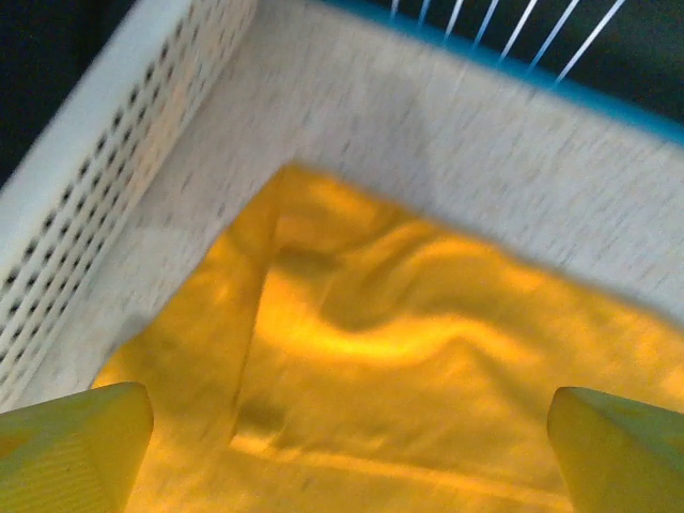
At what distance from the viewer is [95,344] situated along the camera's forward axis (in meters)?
0.202

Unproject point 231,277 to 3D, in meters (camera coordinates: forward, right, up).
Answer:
(0.210, -0.056, -0.011)

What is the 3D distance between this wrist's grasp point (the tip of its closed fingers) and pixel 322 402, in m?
0.109

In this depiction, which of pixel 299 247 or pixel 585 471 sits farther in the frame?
pixel 299 247

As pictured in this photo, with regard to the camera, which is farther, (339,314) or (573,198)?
(573,198)

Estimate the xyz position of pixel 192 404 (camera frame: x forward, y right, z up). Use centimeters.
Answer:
(19.4, -7.0, -7.0)

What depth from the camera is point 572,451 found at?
0.085 metres

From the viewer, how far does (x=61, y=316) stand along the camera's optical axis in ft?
0.616

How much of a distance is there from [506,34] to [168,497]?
0.294 m

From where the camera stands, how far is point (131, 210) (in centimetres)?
20.6

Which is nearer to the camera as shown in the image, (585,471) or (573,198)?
(585,471)

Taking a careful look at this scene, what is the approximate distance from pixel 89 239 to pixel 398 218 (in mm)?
141

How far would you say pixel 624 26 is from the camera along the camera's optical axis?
0.682 ft

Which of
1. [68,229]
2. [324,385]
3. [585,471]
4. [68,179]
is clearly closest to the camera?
[585,471]

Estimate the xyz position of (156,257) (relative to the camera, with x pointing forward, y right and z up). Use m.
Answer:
(0.213, -0.095, -0.001)

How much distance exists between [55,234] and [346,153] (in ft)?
0.475

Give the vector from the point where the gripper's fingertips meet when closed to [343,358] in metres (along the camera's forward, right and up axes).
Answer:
(0.107, 0.000, -0.015)

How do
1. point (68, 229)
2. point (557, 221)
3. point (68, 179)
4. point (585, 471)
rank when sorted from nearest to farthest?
point (585, 471) < point (68, 179) < point (68, 229) < point (557, 221)

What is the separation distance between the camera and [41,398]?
0.196m

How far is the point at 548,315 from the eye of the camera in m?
0.207

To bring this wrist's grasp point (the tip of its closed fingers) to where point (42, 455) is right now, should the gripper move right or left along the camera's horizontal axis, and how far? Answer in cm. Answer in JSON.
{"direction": "left", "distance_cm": 4.7}

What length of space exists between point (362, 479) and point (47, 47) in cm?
22.7

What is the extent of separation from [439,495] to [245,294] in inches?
5.10

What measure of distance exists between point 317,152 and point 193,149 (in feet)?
0.223

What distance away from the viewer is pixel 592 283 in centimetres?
21.3

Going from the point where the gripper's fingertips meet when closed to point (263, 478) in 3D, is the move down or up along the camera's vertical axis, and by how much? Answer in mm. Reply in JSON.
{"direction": "down", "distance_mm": 65}

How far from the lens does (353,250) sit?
21.2cm
